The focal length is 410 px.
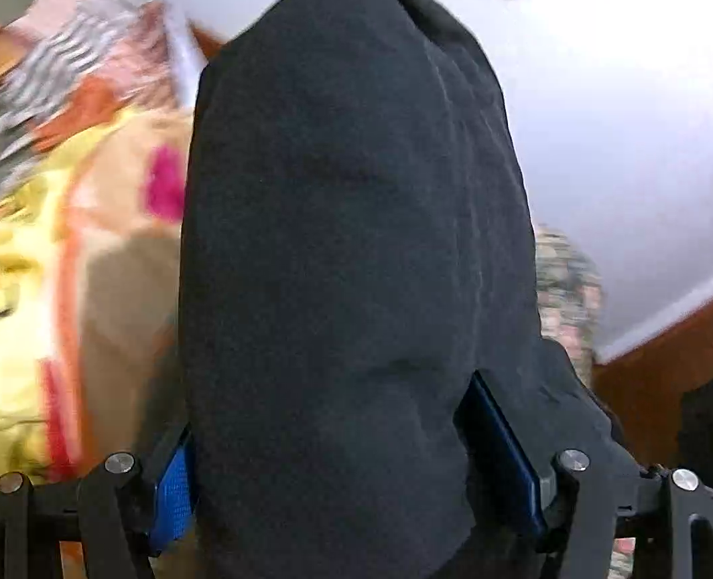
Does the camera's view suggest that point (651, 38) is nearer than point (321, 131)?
No

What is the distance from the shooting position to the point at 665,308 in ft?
5.998

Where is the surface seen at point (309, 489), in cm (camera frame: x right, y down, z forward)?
(-0.9, 3.9, 7.3)

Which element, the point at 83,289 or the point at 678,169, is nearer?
the point at 83,289

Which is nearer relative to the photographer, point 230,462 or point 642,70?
point 230,462

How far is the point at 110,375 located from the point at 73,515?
0.189m

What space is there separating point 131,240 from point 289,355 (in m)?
0.253

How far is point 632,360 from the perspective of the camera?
6.296 feet

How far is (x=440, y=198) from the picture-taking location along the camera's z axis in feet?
0.318

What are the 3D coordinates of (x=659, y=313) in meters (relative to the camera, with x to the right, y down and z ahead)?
(1.716, 0.154, 1.870)

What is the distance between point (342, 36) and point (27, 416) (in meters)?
0.234

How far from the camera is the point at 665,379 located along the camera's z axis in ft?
5.486

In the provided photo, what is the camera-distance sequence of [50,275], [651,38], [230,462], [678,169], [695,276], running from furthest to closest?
[695,276]
[678,169]
[651,38]
[50,275]
[230,462]

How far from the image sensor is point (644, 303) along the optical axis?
5.955 feet

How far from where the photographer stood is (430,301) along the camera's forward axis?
90 millimetres

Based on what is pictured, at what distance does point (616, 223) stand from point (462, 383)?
1756 millimetres

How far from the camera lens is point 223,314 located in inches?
3.38

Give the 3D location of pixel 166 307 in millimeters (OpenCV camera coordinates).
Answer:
(-136, 14, 273)

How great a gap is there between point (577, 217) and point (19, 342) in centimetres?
171.4

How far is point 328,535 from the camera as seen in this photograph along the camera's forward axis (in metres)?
0.071

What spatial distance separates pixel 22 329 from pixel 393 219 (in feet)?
0.710

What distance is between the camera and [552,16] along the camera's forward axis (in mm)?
915

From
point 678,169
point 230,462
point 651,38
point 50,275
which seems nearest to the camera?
point 230,462
